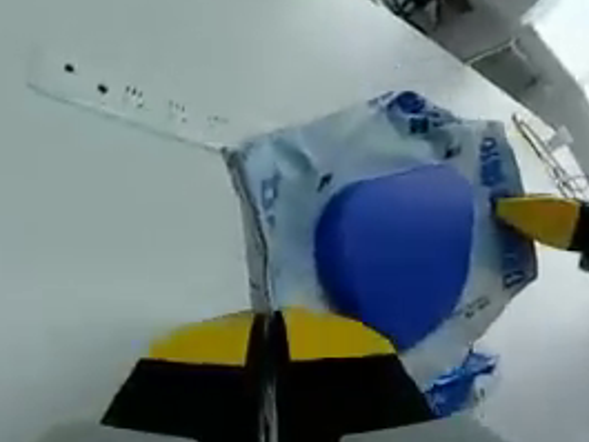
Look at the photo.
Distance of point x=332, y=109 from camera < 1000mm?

yes

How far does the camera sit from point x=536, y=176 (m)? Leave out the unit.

1.084

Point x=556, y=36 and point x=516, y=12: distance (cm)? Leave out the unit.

30.0

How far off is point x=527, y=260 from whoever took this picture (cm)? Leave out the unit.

25.6

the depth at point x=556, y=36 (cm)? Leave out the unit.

225.6

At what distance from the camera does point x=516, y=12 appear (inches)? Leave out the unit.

93.8

